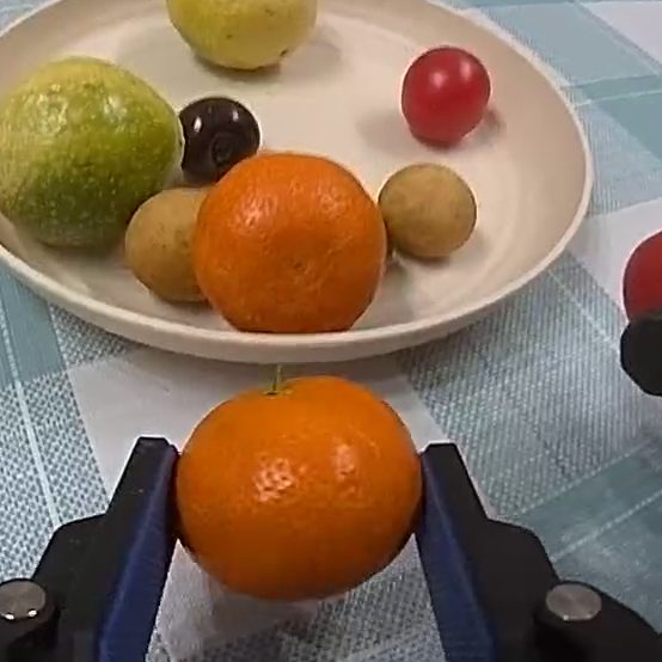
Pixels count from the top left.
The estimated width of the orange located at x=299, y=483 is 4 cm.
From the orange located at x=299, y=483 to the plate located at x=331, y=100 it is 18 cm.
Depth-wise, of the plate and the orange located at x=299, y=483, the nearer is the orange.
